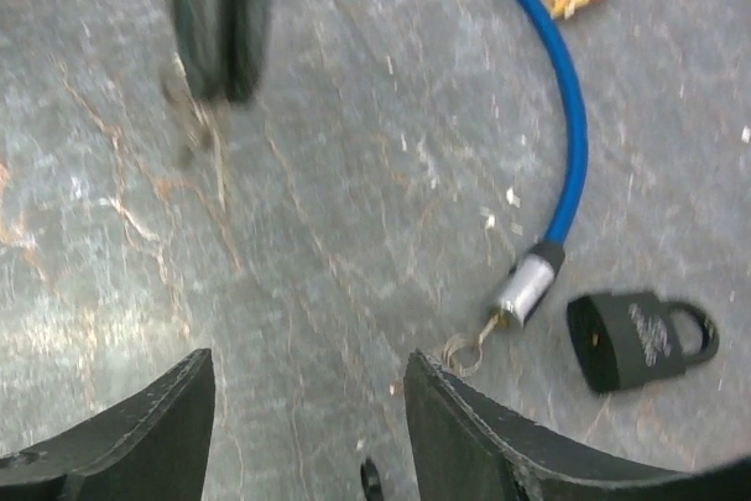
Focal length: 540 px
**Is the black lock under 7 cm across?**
Yep

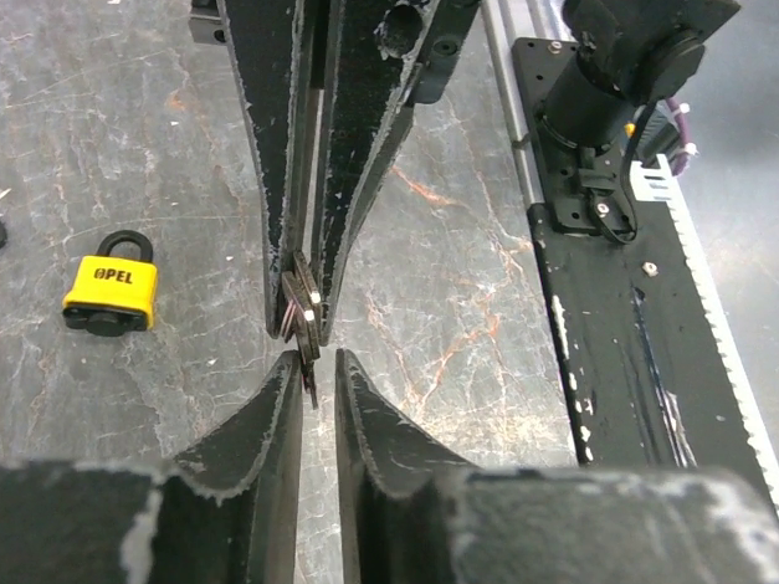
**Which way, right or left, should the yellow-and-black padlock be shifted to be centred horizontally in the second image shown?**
Right

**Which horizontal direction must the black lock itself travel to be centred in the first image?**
Left

